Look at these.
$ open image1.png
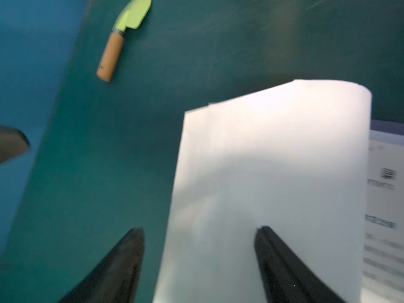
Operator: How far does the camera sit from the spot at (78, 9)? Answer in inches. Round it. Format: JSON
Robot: {"answer_in": 16}
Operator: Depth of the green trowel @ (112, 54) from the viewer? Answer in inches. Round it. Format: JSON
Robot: {"answer_in": 12}
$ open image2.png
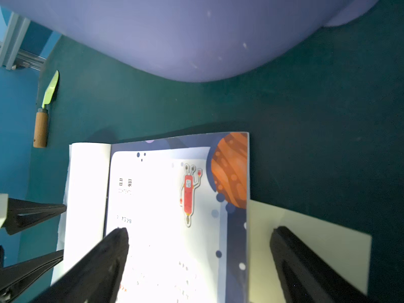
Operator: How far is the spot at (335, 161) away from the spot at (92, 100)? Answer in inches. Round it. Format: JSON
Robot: {"answer_in": 13}
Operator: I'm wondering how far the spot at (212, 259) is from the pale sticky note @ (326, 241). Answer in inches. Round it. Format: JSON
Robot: {"answer_in": 3}
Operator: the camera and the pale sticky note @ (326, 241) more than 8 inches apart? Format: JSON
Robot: {"answer": false}
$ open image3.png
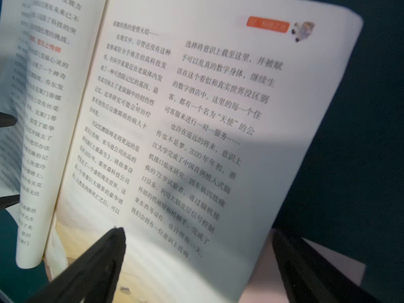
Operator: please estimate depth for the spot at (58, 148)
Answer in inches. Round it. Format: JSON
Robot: {"answer_in": 6}
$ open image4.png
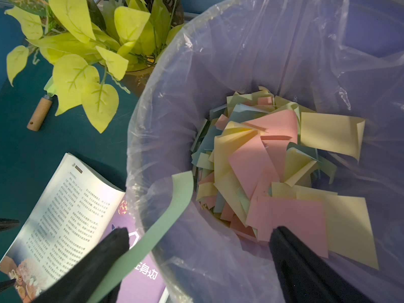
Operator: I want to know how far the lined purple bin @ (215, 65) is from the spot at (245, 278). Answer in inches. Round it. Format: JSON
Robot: {"answer_in": 7}
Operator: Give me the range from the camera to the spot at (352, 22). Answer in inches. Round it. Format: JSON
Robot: {"answer_in": 6}
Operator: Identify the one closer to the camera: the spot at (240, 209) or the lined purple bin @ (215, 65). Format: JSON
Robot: {"answer": "lined purple bin @ (215, 65)"}
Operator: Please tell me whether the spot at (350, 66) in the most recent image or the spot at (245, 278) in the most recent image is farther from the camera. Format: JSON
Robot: {"answer": "spot at (350, 66) in the most recent image"}
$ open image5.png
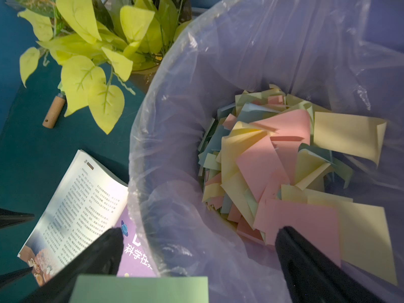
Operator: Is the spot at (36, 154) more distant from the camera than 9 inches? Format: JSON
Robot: {"answer": true}
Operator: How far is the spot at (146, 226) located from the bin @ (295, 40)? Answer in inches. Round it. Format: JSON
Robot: {"answer_in": 8}
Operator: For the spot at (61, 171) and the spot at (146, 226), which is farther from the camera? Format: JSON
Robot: {"answer": "spot at (61, 171)"}
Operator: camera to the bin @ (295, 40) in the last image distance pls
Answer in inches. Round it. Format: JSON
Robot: {"answer_in": 7}
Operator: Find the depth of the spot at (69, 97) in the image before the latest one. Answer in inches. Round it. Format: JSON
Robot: {"answer_in": 7}
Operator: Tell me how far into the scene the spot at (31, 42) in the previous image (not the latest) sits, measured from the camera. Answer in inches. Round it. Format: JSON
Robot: {"answer_in": 7}
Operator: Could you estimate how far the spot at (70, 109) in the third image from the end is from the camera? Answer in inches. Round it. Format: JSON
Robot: {"answer_in": 5}
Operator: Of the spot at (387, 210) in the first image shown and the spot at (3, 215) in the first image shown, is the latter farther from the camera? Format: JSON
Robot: {"answer": true}
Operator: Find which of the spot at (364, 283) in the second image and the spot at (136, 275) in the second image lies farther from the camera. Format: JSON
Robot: {"answer": "spot at (136, 275) in the second image"}
